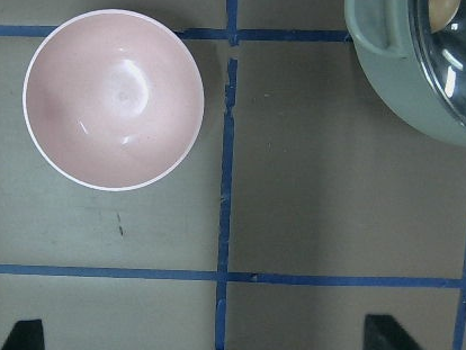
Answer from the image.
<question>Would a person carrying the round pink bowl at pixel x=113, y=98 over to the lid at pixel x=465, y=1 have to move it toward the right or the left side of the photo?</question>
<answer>Right.</answer>
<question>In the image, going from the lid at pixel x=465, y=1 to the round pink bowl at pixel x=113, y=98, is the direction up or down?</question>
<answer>Down.</answer>
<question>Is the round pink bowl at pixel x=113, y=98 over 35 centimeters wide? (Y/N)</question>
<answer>N.</answer>
